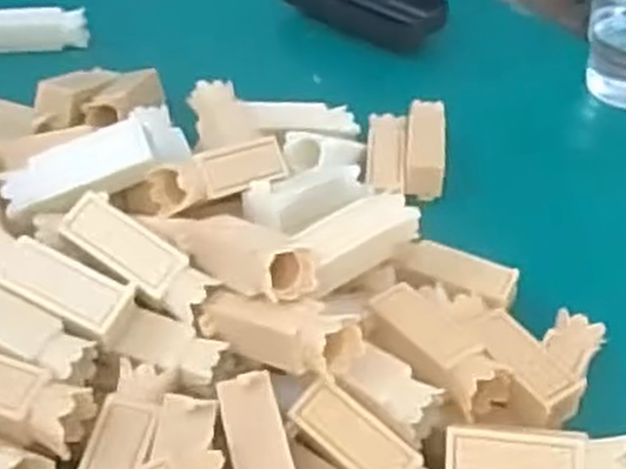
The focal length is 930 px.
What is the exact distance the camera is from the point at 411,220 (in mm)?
379

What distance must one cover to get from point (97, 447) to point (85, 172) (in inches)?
4.42

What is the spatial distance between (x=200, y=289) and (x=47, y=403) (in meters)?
0.07

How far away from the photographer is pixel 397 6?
59.4cm

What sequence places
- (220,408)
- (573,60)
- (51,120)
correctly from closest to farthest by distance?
(220,408) < (51,120) < (573,60)

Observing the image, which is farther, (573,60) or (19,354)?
(573,60)

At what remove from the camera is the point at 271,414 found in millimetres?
326

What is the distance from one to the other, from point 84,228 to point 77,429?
0.07 metres

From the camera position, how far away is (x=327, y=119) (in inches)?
19.25

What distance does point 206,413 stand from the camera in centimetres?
33.0

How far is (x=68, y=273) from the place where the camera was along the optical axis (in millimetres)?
342

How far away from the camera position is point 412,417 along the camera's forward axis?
33.3cm

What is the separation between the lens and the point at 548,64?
1.898ft

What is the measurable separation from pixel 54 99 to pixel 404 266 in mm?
198

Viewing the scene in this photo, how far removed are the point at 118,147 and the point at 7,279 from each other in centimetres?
6.9

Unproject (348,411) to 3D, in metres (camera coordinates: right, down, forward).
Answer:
(0.013, 0.063, 0.332)

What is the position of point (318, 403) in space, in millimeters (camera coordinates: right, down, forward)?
(2, 60, 333)

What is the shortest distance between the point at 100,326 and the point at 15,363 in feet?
0.10

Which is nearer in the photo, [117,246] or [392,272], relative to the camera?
[117,246]

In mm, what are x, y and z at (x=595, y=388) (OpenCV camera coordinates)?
(121, 66, 392)

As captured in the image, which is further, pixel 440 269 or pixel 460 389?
pixel 440 269

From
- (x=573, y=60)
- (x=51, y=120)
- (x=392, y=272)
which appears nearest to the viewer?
(x=392, y=272)

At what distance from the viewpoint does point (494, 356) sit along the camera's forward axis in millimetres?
346
